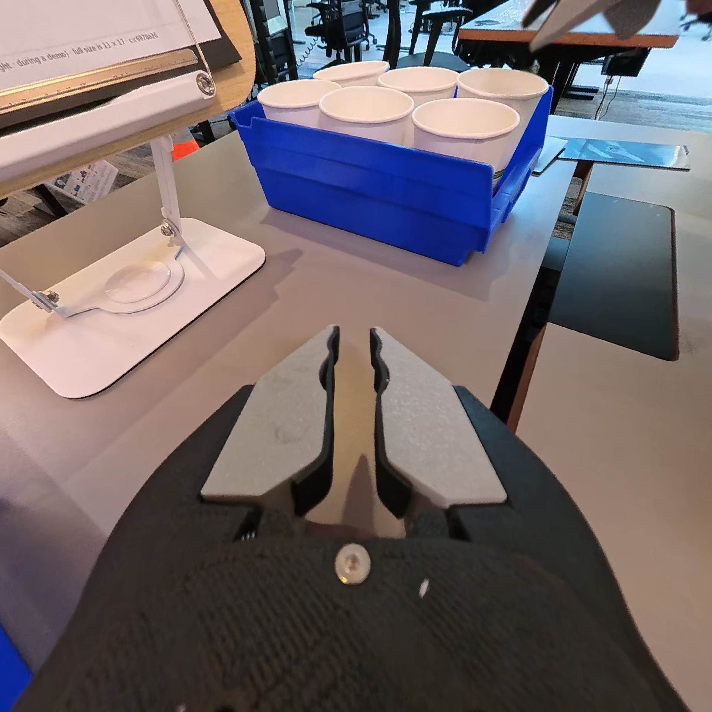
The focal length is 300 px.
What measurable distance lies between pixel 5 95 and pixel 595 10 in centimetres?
35.8

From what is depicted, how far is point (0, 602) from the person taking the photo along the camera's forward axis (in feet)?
0.54

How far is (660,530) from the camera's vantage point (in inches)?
6.71

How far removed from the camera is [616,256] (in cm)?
31.1

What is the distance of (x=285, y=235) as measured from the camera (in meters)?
0.36

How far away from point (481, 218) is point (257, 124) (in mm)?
242

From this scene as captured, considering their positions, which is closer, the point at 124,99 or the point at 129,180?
the point at 124,99

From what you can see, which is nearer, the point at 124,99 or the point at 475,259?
the point at 124,99

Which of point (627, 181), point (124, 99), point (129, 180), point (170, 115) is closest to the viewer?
point (124, 99)

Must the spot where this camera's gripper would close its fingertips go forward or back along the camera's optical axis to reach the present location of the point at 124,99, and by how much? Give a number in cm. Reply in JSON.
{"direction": "forward", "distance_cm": 2.3}

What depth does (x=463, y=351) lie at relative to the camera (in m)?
0.25

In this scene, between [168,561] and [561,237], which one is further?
[561,237]

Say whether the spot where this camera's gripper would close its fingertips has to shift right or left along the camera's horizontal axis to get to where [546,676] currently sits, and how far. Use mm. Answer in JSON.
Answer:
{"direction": "right", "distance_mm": 25}

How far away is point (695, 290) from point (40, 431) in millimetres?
566

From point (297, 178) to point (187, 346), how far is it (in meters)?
0.22

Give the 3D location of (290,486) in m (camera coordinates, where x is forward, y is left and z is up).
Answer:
(0.066, 0.015, -0.029)

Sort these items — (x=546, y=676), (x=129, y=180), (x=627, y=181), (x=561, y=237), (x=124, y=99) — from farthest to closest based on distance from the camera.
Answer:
(x=129, y=180) > (x=627, y=181) > (x=561, y=237) > (x=124, y=99) > (x=546, y=676)

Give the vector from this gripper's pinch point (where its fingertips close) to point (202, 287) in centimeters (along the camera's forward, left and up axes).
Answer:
(15.2, 15.7, 5.5)

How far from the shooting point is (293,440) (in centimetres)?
7.6

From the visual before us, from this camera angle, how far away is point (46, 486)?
200 millimetres

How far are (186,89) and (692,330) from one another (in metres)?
0.43

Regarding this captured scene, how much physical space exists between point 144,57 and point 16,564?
319 millimetres

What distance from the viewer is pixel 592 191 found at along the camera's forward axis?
1.269 feet

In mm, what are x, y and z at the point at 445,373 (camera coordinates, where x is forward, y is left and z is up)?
(238, -71, -14)

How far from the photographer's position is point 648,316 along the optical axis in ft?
0.86

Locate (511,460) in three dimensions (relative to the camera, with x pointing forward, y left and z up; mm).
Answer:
(72, -37, -25)

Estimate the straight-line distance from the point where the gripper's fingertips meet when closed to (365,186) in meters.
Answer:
0.21
